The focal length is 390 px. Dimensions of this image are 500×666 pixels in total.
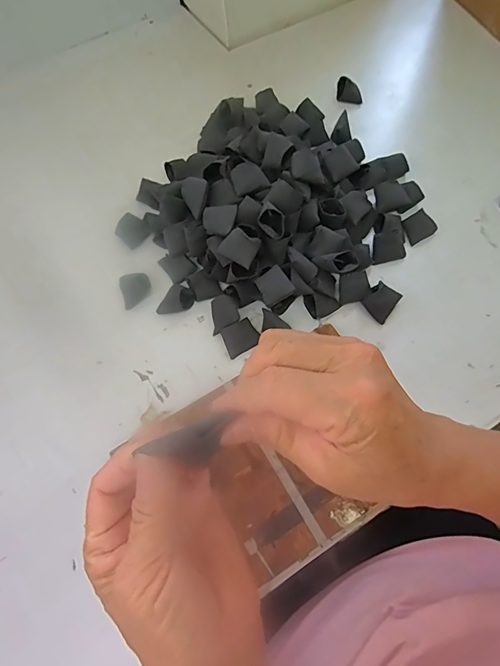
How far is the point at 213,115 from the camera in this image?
0.561 meters

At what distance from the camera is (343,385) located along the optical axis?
0.499 feet

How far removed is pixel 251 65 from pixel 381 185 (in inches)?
13.89

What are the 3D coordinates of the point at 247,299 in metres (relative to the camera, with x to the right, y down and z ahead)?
(-0.002, -0.039, 0.460)

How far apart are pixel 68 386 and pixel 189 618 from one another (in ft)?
1.081

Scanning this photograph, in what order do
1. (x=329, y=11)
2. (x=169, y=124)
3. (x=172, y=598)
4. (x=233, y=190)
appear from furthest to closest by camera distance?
(x=329, y=11), (x=169, y=124), (x=233, y=190), (x=172, y=598)

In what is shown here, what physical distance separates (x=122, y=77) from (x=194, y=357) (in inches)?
18.91

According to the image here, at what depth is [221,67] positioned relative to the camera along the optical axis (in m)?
0.660

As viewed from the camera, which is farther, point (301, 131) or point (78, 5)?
point (78, 5)

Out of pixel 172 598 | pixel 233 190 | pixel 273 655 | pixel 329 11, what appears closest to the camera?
pixel 172 598

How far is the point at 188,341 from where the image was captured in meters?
0.456

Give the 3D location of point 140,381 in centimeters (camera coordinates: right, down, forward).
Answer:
(-12.3, 5.5, 44.0)

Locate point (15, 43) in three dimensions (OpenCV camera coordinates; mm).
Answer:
(-441, -543, 732)

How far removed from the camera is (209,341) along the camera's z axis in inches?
17.84

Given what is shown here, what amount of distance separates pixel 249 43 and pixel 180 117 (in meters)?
0.226

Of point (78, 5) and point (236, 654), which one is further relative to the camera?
point (78, 5)

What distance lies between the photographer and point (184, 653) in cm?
15.8

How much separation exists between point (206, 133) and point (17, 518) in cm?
53.4

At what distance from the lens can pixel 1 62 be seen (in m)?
0.735

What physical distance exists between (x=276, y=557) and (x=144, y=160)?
543 millimetres

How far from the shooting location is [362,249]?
480 millimetres

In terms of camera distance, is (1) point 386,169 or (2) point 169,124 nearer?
(1) point 386,169

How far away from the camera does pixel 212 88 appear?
629mm
